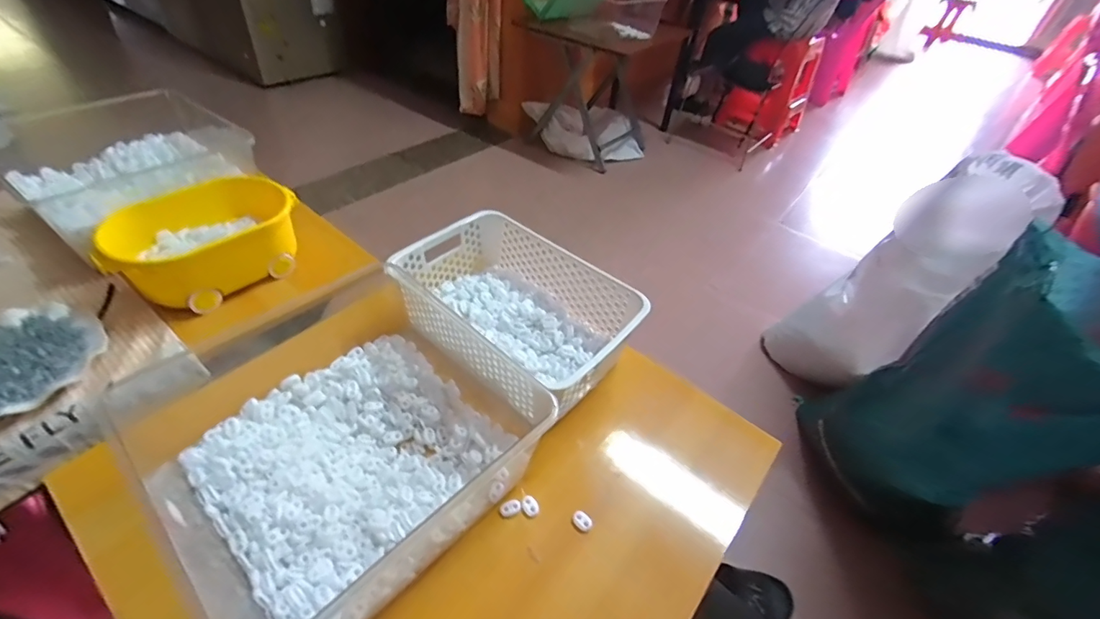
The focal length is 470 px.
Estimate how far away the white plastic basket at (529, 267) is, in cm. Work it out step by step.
Endpoints: (414, 242), (605, 375)
True size ≈ 31.9 cm
Apparent size = √((605 − 414)² + (375 − 242)²) = 233 px
Distance = focal length × true size ÷ apparent size = 470 × 31.9 ÷ 233 = 64.3 cm
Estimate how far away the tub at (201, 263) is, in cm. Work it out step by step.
Endpoints: (96, 266), (298, 200)
True size ≈ 31.9 cm
Apparent size = √((298 − 96)² + (266 − 200)²) = 213 px
Distance = focal length × true size ÷ apparent size = 470 × 31.9 ÷ 213 = 70.4 cm
